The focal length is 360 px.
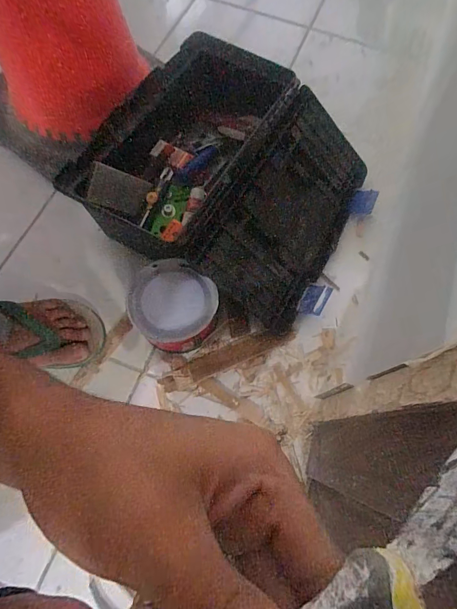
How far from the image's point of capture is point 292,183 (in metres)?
0.59

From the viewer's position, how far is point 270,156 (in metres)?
0.56

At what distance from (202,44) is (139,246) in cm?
35.9

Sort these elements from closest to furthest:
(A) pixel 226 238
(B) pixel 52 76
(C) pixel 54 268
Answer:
(A) pixel 226 238, (C) pixel 54 268, (B) pixel 52 76

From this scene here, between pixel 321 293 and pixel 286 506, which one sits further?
pixel 321 293

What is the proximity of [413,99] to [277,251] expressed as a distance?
550 millimetres

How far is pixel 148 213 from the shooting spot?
2.002ft

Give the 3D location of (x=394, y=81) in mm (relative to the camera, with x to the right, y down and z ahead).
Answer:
(388, -520, 781)

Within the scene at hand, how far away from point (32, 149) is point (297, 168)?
0.50 meters

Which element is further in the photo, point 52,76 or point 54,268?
point 52,76

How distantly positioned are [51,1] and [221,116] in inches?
12.93

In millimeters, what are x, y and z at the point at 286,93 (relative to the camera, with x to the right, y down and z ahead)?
(101, -356, 576)

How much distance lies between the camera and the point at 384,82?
785 millimetres

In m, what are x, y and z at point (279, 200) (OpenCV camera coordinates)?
(0.087, -0.175, 0.573)

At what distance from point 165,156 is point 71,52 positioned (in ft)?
0.97

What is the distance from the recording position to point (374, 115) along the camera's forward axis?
778mm

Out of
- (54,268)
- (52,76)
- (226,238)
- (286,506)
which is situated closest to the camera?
(286,506)

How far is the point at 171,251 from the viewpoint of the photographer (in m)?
0.54

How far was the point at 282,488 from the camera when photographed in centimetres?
12.5

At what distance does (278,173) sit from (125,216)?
26.4 cm

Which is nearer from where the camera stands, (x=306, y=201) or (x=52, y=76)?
(x=306, y=201)

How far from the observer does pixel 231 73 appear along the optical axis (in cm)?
61.1

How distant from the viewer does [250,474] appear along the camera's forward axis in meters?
0.13
